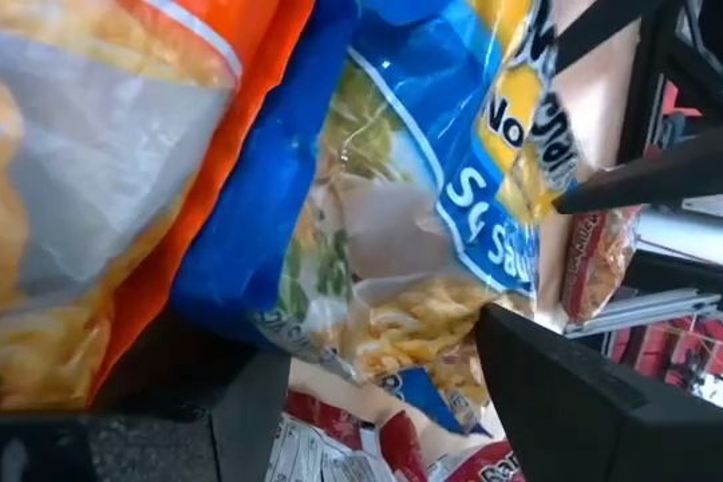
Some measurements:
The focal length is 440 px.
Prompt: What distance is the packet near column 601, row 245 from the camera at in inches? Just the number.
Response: 12.4

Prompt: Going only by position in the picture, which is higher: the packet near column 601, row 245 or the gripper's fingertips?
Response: the packet near column 601, row 245

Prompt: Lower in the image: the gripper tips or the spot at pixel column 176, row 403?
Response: the spot at pixel column 176, row 403

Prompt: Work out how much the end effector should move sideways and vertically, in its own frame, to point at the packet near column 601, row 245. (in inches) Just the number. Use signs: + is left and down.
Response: [-6.9, 2.1]

